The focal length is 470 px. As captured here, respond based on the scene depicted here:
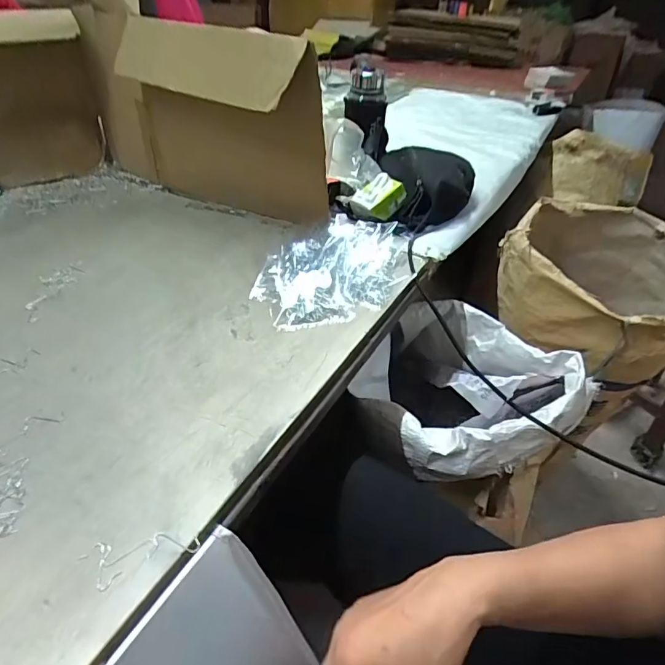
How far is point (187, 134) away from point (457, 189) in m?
0.443

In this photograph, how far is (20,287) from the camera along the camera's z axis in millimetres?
599

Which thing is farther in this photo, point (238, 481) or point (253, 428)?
point (253, 428)

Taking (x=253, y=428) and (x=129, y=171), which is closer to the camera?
(x=253, y=428)

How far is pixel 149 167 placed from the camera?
874 mm

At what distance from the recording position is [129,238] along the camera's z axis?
2.245 ft

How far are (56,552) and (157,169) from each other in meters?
0.708

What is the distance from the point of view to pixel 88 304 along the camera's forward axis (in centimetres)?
57.8

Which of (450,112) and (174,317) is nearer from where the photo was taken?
(174,317)

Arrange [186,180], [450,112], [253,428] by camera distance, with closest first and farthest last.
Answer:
[253,428] → [186,180] → [450,112]

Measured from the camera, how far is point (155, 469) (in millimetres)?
390

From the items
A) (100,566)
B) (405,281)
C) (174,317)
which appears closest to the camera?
(100,566)

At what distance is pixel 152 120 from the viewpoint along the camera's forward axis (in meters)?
0.773

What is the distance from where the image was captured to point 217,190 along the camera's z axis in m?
0.818

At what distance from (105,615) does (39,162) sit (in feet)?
2.936

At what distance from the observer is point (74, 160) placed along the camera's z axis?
0.929 metres

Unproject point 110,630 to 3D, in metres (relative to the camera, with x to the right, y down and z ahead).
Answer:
(-0.140, 0.189, 0.296)

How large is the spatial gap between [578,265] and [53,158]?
1090 millimetres

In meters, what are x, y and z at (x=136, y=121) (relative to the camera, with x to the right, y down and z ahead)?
(-0.345, -0.370, 0.822)

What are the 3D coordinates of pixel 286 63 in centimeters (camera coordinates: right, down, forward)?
(-5.5, -32.1, 55.8)

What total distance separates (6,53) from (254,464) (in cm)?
80.7

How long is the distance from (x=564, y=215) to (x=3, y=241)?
1020mm

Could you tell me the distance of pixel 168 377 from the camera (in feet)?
1.562
